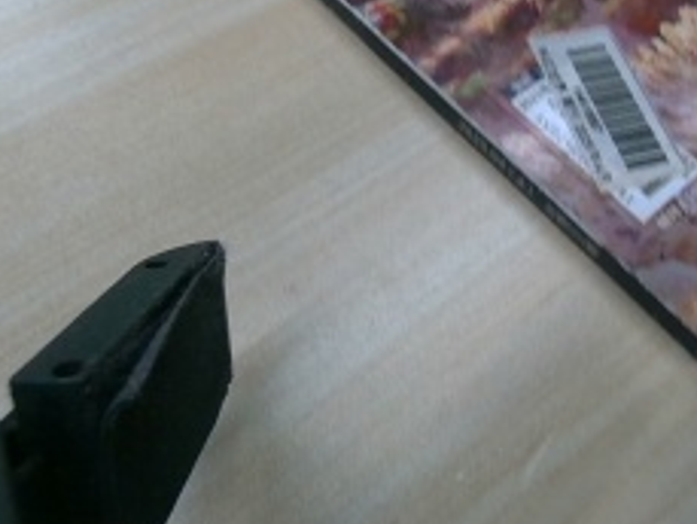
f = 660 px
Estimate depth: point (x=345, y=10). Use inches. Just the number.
5.9
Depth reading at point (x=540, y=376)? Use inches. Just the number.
4.6
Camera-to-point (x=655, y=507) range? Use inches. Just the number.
4.2
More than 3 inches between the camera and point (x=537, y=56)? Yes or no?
Yes.
